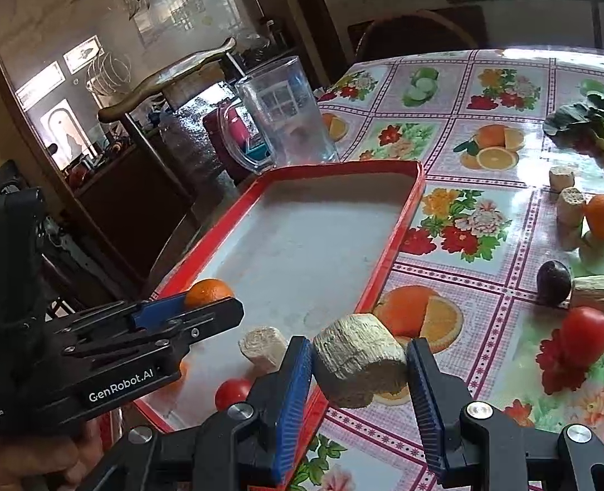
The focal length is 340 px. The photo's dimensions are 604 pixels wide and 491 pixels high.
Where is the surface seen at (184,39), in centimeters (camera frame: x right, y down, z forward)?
(-64.7, -105.0, 146.7)

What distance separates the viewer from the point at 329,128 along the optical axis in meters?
0.476

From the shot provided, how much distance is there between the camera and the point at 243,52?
1346 millimetres

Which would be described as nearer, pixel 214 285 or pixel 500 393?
pixel 500 393

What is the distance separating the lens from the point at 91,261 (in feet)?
3.764

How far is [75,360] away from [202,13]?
1.778m

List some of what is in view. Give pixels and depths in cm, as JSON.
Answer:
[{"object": "beige ridged chunk", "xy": [357, 360], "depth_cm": 10.7}, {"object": "tomato", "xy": [585, 331], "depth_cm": 13.1}, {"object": "dark plum", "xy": [554, 279], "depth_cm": 16.8}]

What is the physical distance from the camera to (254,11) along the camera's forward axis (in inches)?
56.91

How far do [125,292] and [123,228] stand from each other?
27.2 centimetres

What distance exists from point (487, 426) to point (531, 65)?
19.30 inches

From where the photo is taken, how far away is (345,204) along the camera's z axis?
1.145 feet

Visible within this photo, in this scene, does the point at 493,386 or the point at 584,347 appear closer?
the point at 584,347

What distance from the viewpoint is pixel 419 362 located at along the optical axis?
0.324 ft

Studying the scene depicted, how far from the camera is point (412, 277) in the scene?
247 millimetres

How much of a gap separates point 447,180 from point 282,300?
0.642 feet

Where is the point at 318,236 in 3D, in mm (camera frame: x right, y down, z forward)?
(16, -9, 329)

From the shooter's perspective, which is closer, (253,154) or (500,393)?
(500,393)

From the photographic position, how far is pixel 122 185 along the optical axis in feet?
3.670
